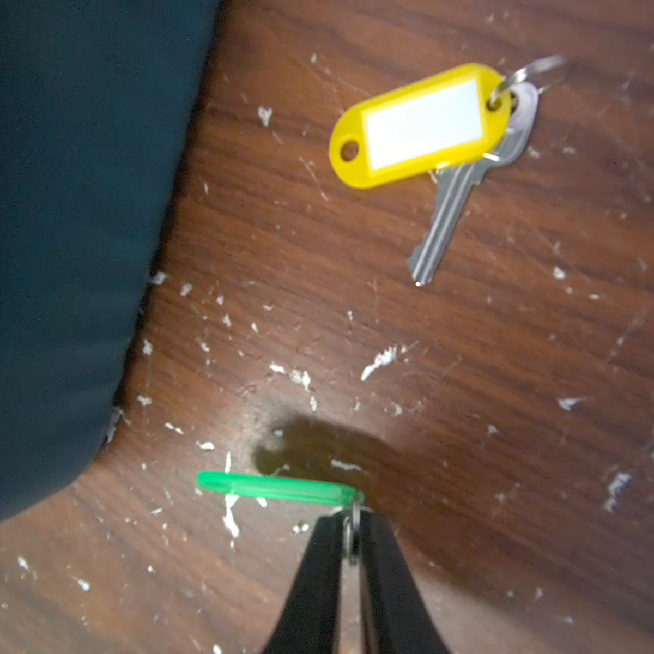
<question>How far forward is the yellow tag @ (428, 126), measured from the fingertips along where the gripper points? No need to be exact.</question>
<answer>5 cm</answer>
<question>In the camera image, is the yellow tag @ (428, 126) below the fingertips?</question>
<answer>No</answer>
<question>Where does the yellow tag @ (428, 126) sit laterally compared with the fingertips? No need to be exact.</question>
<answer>Right: 2 cm</answer>
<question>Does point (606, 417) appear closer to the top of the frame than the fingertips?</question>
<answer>Yes</answer>
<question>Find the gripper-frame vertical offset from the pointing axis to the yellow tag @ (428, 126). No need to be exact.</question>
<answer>Up: 9 cm</answer>
